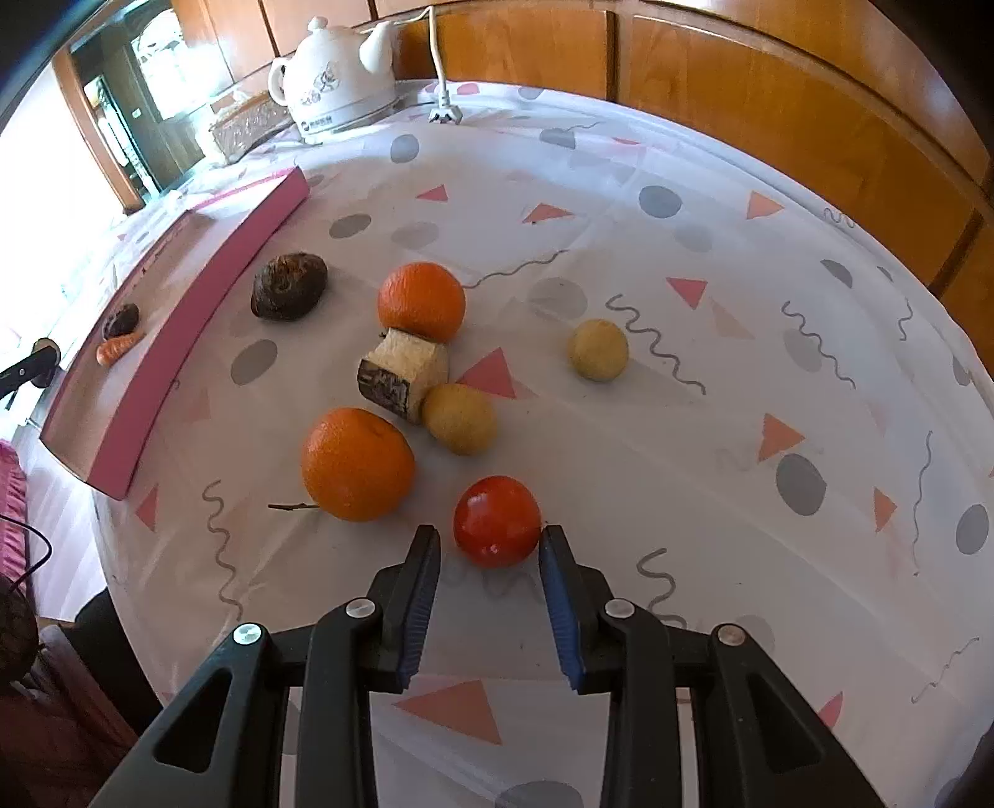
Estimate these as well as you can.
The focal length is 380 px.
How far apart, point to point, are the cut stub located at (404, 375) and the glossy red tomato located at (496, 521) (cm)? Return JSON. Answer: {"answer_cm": 5.9}
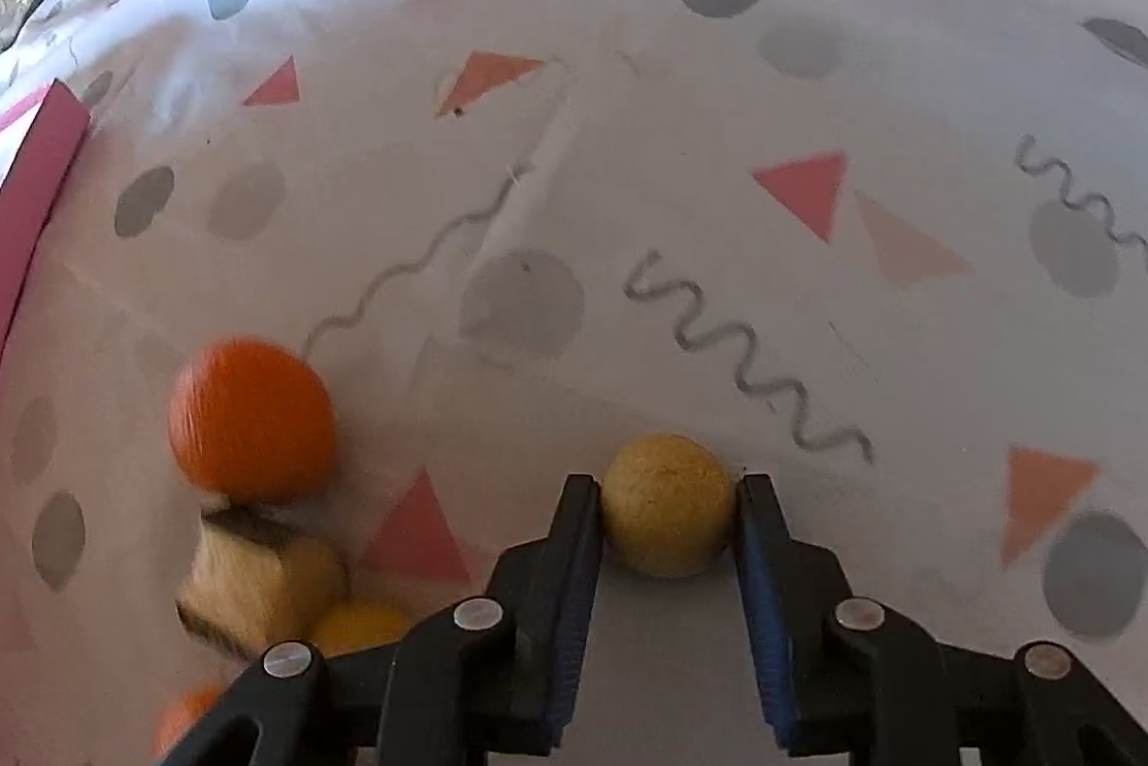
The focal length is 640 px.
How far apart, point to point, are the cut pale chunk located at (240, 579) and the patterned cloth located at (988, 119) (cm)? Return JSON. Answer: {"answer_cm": 21.7}
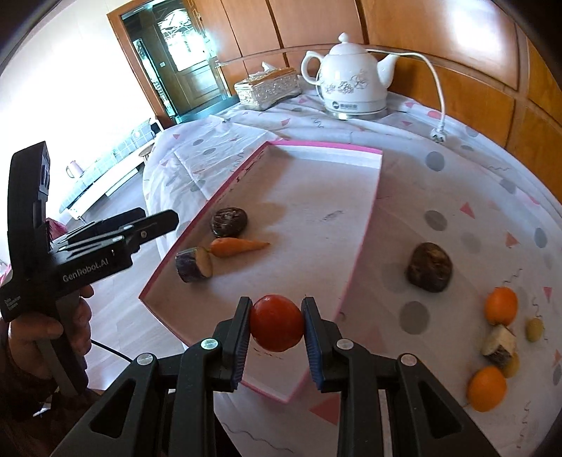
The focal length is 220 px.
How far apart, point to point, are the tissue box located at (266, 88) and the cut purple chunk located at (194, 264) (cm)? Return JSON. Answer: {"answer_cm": 54.6}
